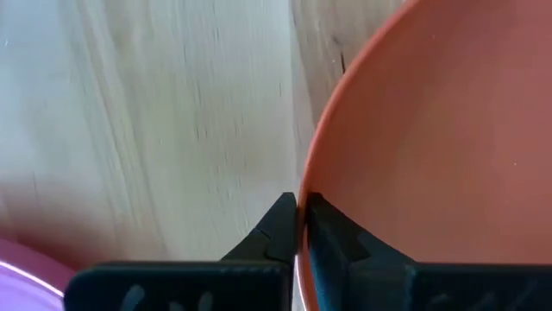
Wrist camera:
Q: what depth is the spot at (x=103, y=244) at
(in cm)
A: 13.3 cm
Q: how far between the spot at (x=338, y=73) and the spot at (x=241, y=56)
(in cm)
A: 4.0 cm
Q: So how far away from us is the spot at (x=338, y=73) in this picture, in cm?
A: 11.4 cm
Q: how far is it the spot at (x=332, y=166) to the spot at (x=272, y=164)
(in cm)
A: 2.8 cm
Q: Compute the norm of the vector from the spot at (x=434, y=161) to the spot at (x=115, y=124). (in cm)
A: 13.6 cm
